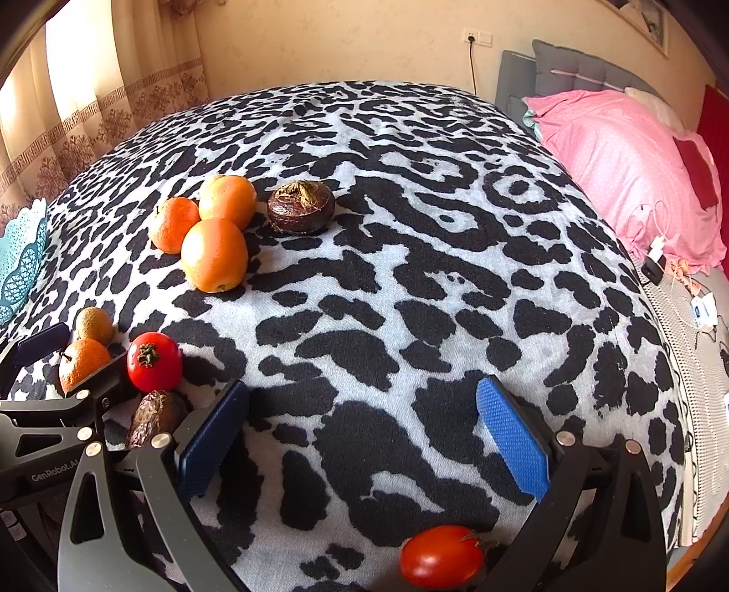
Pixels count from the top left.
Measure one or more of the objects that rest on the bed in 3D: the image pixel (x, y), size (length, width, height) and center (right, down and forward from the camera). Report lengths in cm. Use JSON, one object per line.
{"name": "red tomato", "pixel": [154, 361], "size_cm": [2.6, 2.3, 2.6], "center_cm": [-9.2, 3.2, 9.9]}

